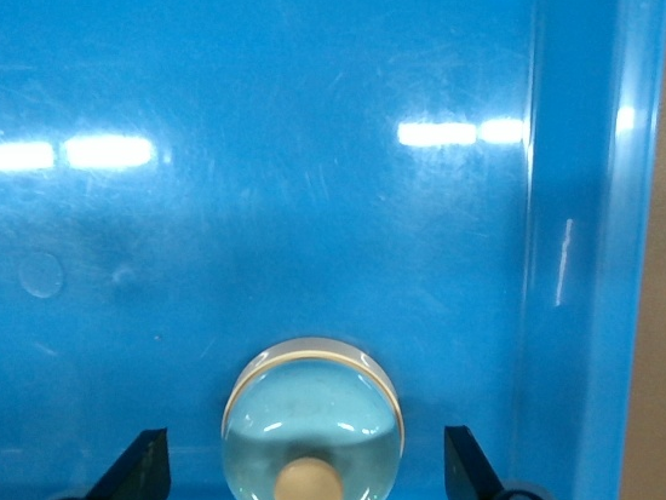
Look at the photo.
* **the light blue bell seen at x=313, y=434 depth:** 0.140m.
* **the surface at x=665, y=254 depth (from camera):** 0.169m.
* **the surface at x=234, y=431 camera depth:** 0.148m.
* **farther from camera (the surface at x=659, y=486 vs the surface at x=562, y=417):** The surface at x=659, y=486.
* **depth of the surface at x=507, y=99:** 0.160m.
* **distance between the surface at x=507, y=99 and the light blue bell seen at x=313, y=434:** 0.127m.
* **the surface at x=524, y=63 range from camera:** 0.158m.
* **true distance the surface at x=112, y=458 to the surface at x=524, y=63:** 0.209m.
